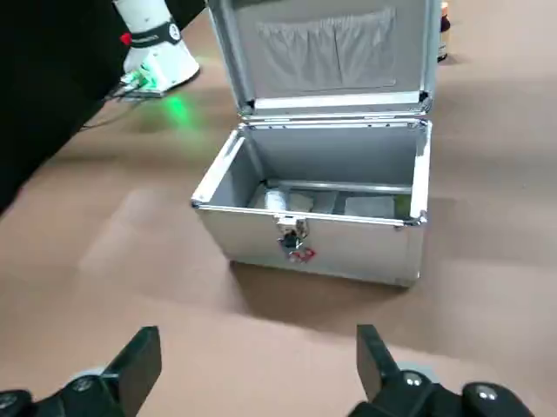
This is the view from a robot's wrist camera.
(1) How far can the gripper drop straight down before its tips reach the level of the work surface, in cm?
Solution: Roughly 22.5 centimetres.
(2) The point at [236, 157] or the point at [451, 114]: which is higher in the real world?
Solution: The point at [236, 157].
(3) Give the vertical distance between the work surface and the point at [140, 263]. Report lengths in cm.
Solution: Roughly 0.0 centimetres.
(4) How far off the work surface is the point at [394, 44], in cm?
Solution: Roughly 19.1 centimetres.
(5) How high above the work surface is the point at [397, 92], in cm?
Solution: Roughly 13.3 centimetres.
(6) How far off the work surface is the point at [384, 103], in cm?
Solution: Roughly 12.7 centimetres.
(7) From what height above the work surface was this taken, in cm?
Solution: Roughly 37.0 centimetres.
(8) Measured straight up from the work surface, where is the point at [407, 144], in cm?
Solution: Roughly 8.5 centimetres.
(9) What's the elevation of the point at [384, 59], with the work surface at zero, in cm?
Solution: Roughly 17.5 centimetres.
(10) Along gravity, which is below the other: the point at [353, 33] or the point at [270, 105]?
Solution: The point at [270, 105].
